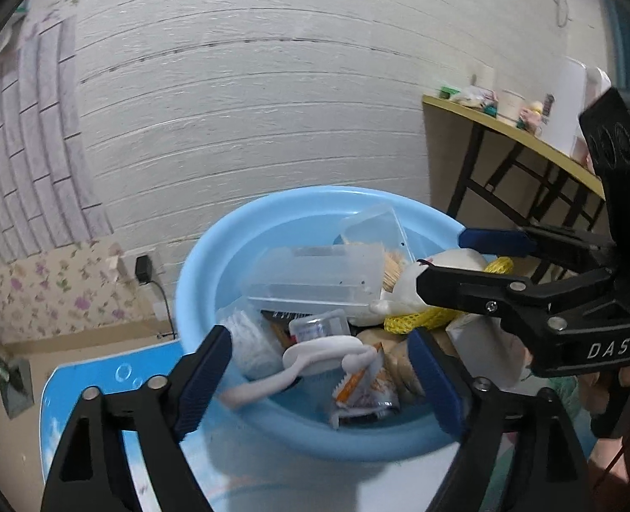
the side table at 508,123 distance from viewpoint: 0.421 m.
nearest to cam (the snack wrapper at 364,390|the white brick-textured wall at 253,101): The snack wrapper.
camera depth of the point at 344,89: 0.541 m.
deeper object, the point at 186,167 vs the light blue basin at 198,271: The point at 186,167.
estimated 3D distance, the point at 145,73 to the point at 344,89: 0.463 m.
